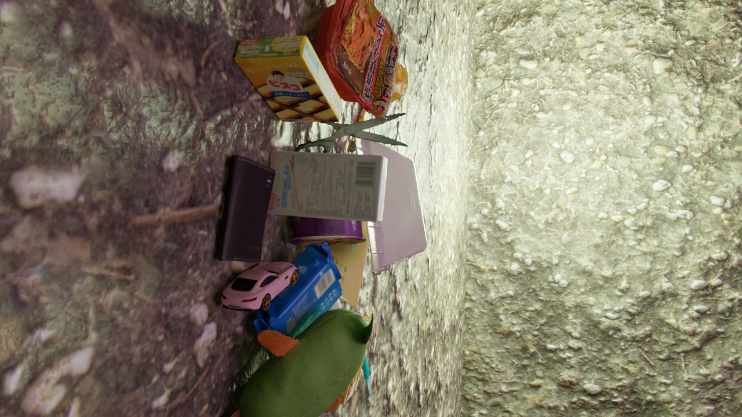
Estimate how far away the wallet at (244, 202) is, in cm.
64.4
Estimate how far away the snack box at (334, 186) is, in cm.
69.2
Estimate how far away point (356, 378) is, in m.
0.994
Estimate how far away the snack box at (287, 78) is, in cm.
66.2
